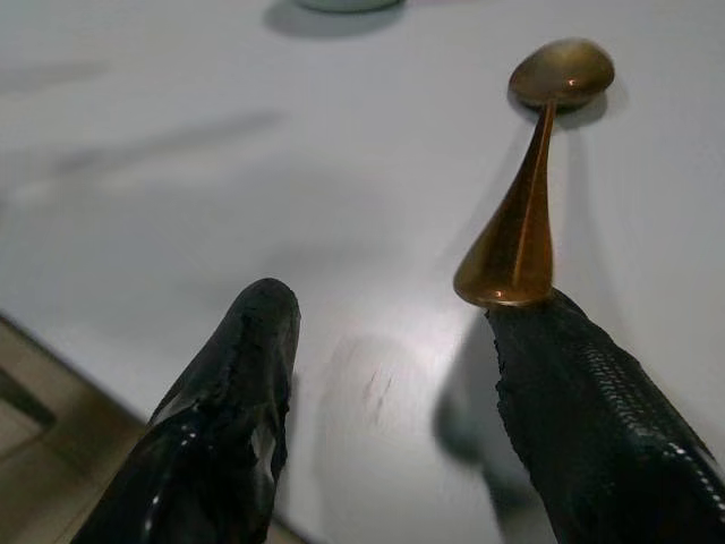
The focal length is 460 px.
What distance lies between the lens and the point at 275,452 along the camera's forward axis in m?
0.08

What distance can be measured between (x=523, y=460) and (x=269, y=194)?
0.418 ft

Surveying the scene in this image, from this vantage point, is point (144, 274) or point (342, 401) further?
point (144, 274)

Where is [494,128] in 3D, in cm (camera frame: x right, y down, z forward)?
(5.2, -5.5, 18.2)

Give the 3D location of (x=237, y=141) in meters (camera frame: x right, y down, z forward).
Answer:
(-0.054, -0.054, 0.198)

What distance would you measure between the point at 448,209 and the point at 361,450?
8.5cm

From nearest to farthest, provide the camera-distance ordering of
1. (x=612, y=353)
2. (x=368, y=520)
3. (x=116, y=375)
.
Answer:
(x=612, y=353), (x=368, y=520), (x=116, y=375)

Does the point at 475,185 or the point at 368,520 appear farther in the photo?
the point at 475,185

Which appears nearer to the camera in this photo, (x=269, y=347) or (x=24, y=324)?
(x=269, y=347)

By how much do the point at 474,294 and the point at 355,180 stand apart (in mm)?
94

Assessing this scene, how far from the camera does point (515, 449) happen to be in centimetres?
9.1

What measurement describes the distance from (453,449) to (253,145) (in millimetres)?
144

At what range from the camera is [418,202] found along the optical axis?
162 millimetres

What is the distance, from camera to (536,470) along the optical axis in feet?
0.26

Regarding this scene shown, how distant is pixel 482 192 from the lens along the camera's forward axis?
6.33 inches

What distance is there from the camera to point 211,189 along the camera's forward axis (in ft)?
0.59

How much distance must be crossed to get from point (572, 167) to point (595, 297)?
57 millimetres

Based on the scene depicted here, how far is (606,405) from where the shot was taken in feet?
0.20

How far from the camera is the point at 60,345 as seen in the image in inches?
5.54

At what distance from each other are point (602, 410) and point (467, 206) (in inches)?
4.10

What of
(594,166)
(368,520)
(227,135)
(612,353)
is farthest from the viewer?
(227,135)

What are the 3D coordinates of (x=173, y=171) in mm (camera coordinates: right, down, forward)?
(-79, -40, 190)

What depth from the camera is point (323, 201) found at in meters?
0.17
